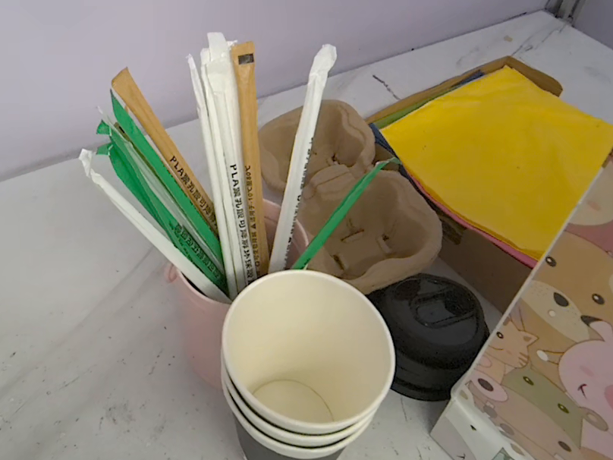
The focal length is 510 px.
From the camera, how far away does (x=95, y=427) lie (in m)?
0.369

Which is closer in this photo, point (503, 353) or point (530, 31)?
point (503, 353)

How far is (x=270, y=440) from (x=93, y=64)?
1.443 feet

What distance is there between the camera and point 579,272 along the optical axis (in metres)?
0.258

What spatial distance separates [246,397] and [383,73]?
0.543 meters

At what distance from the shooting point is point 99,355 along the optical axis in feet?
1.338

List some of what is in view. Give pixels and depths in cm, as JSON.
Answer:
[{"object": "wrapped straws", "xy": [226, 167], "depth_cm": 35.2}]

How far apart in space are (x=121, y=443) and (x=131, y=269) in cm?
15.9

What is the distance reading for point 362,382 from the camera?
30.9 centimetres

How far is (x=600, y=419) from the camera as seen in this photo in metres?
0.291

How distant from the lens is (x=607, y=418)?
287 millimetres

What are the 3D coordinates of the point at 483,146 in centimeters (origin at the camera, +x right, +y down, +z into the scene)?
(15.2, -7.3, 54.7)

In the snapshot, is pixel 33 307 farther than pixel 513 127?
No

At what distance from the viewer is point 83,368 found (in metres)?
0.399

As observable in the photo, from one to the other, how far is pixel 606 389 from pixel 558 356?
0.021 m

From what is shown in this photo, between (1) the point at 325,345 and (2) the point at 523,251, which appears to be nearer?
(1) the point at 325,345

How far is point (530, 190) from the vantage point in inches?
20.11

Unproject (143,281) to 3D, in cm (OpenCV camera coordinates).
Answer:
(-15.5, 4.6, 46.2)
